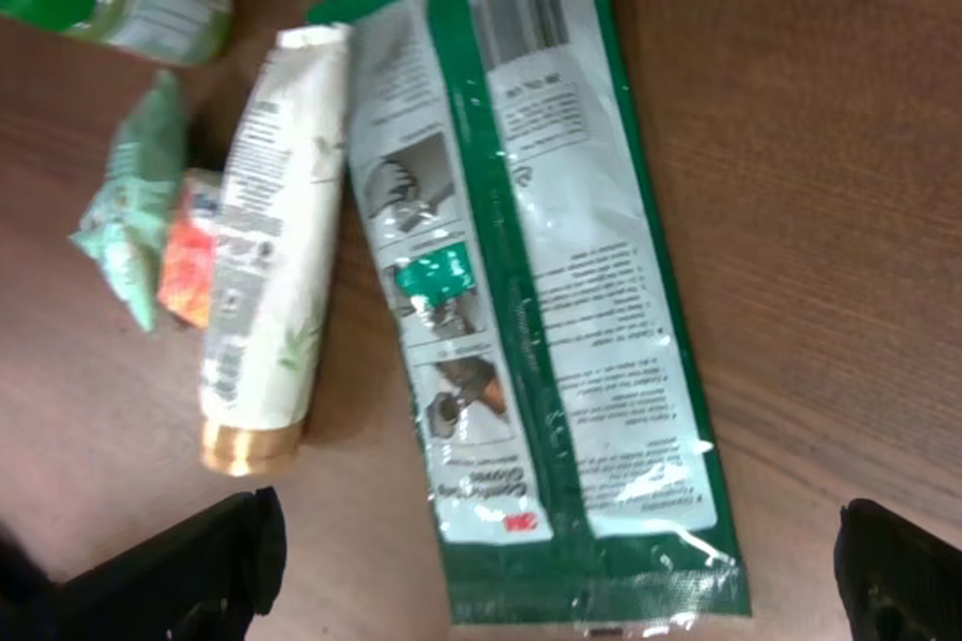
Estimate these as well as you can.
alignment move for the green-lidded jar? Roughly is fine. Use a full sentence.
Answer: Relative to where the gripper currently aims, the green-lidded jar lies 19 cm to the left and 8 cm up.
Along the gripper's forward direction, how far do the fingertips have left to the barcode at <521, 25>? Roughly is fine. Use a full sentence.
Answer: Projected onto the approach axis, the distance from the fingertips to the barcode at <521, 25> comes to 18 cm.
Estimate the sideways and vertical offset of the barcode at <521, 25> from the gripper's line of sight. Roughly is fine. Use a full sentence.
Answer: The end effector points straight at the barcode at <521, 25> after shifting 1 cm to the left and 8 cm up.
